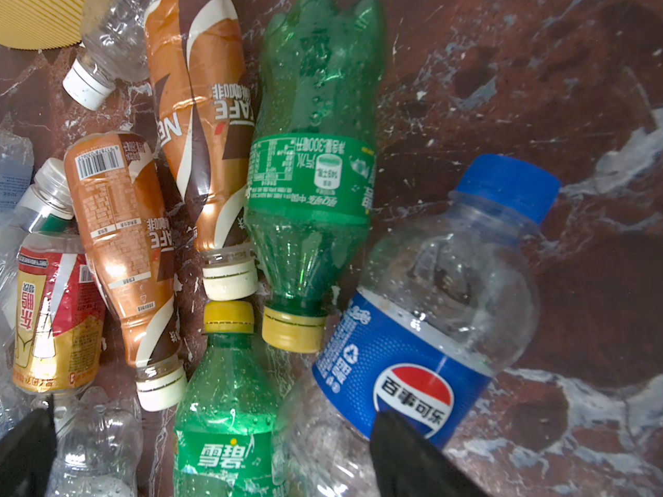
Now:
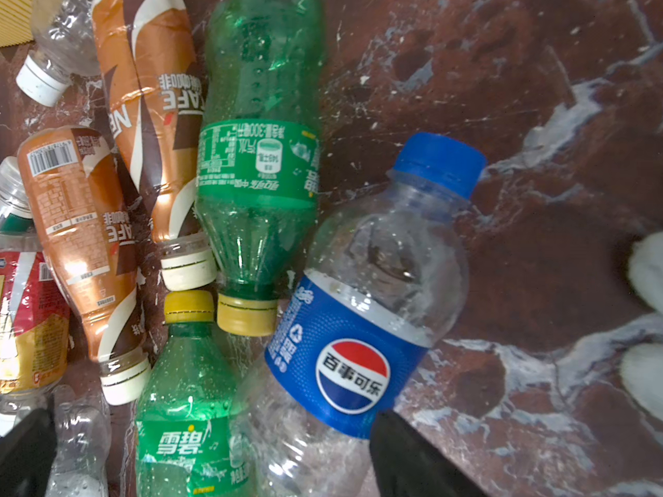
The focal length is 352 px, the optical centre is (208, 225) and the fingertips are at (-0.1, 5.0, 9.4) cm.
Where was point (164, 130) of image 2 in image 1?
[214, 139]
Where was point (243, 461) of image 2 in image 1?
[284, 479]
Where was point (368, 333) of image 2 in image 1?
[431, 359]
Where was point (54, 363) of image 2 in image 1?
[88, 365]
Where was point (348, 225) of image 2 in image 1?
[410, 246]
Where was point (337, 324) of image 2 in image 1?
[398, 348]
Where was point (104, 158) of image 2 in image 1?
[148, 164]
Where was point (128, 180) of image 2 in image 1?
[172, 187]
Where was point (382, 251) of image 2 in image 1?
[449, 275]
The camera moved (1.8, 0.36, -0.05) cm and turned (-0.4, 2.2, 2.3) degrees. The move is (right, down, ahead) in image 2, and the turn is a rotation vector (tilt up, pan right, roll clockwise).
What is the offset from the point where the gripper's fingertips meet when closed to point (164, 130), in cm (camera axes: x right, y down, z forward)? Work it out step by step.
In image 1: (214, 139)
Lens distortion: small
Without the rotation = (214, 139) rotated by (0.4, -2.2, -2.3) degrees = (197, 136)
Parallax in x = 197 - 164 = 33 px
Pixels from centre = 197 - 208 = -11 px
Depth = (focal length · move right - pixels from centre · move ahead) / parallax = (352 · 1.8 - (-11) · (-0.05)) / 33 = (633.6 - 0.55) / 33 = 633.05 / 33 = 19.2 cm
Right of the camera ≈ -2.4 cm
Down from the camera ≈ -4.9 cm
Offset = (right, down, depth) - fingertips = (-2.4, -4.9, 19.2) - (-0.1, 5.0, 9.4) = (-2.3, -9.9, 9.8) cm
Would closing now pinch that exact spot? no
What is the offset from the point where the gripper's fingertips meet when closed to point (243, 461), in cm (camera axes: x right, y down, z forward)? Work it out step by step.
In image 1: (284, 479)
Lens distortion: small
Without the rotation = (284, 479) rotated by (0.4, -2.2, -2.3) degrees = (280, 470)
Parallax in x = 280 - 243 = 37 px
Pixels from centre = 280 - 208 = 72 px
Depth = (focal length · move right - pixels from centre · move ahead) / parallax = (352 · 1.8 - 72 · (-0.05)) / 37 = (633.6 - (-3.6)) / 37 = 637.2 / 37 = 17.2 cm
Right of the camera ≈ 1.7 cm
Down from the camera ≈ 10.8 cm
Offset = (right, down, depth) - fingertips = (1.7, 10.8, 17.2) - (-0.1, 5.0, 9.4) = (1.8, 5.8, 7.8) cm
Would closing now pinch that exact spot? no
